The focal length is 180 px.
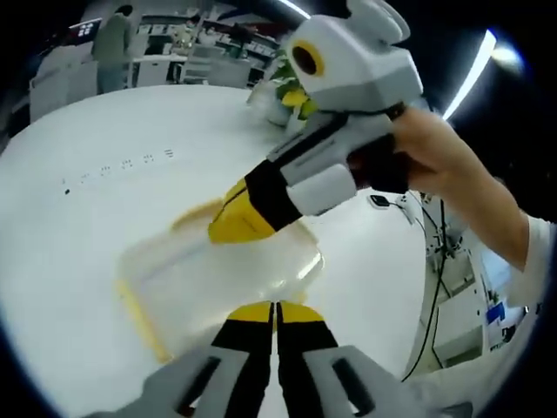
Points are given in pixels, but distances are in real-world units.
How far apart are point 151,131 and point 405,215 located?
862mm

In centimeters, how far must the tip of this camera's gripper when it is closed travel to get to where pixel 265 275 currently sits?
10.5

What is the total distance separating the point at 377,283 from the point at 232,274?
0.267m

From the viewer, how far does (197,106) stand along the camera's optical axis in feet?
1.568

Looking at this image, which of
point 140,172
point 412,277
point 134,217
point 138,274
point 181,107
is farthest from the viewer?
point 181,107

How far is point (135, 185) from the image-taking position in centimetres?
21.8

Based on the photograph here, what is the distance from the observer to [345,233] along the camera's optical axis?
13.83 inches

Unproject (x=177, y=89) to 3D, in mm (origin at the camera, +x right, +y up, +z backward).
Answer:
(-414, 529, -549)

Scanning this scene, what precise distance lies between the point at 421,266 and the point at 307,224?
1.404 feet

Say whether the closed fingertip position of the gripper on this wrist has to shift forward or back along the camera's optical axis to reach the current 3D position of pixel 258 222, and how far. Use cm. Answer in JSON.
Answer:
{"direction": "back", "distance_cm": 2.4}

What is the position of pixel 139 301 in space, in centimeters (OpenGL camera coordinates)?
(-14.3, -9.0, -13.7)

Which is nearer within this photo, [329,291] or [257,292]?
[257,292]

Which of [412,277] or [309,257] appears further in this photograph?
[412,277]

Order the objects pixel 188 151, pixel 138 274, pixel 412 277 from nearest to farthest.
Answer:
1. pixel 138 274
2. pixel 188 151
3. pixel 412 277

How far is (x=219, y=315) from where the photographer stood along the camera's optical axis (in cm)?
17.0

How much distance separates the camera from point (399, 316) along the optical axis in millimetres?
260

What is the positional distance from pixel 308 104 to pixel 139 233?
1.328 ft

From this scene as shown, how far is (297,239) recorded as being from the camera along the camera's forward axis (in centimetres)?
28.9

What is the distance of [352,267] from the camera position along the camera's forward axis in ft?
0.977

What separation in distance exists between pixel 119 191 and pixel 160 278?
0.504 ft

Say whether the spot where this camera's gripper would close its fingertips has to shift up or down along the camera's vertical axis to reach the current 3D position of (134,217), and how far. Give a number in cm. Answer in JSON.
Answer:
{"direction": "up", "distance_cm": 4.9}

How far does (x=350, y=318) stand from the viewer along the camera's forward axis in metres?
0.227

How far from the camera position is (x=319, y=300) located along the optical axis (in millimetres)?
230

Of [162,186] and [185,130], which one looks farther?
[185,130]

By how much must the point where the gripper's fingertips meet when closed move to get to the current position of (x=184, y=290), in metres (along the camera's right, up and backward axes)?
(-0.097, -0.030, -0.046)

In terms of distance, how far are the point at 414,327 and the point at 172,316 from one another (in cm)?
44.0

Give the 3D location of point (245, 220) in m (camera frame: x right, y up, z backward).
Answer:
(-0.017, -0.003, -0.101)
